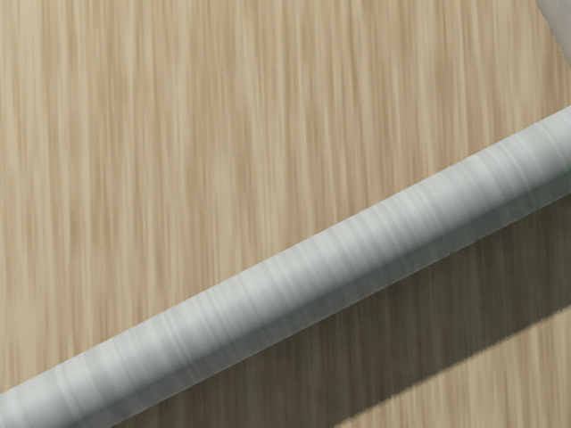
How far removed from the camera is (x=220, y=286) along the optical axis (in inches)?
18.10

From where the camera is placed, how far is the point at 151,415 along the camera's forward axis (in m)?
0.475

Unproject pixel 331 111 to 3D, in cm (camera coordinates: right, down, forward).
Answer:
(1.5, -3.4, 48.3)

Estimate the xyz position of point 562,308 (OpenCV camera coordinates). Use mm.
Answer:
(90, 31, 479)

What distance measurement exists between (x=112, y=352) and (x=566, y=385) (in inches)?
5.79

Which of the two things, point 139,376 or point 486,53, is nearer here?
point 139,376

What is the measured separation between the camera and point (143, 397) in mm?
454

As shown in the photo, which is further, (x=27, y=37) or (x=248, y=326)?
(x=27, y=37)

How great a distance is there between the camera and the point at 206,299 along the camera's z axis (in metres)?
0.457

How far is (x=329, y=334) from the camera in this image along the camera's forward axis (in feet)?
1.567

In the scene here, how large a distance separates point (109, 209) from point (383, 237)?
0.302 feet

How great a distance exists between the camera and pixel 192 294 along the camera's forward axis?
1.569 feet

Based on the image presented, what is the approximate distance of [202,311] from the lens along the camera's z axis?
1.491ft

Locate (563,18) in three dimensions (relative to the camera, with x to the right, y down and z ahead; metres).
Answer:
(0.088, -0.062, 0.465)

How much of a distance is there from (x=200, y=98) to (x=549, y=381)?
0.481 feet

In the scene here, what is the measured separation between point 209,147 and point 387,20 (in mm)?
73

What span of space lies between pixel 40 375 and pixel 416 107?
14.9 cm

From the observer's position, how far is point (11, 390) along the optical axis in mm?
460

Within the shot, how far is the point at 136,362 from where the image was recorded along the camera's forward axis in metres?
0.451

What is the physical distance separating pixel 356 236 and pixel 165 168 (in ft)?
0.229

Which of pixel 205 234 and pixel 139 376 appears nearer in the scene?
pixel 139 376
